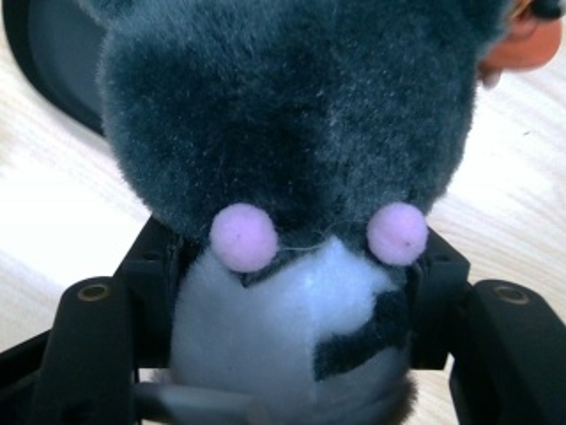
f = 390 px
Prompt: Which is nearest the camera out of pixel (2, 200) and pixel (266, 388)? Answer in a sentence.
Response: Of pixel (2, 200) and pixel (266, 388), the lower depth value goes to pixel (266, 388).

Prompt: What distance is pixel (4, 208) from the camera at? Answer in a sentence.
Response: Looking through the camera, pixel (4, 208) is about 27.2 cm away.

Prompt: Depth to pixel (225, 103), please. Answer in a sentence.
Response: Seen from the camera, pixel (225, 103) lies at a depth of 6.5 cm.

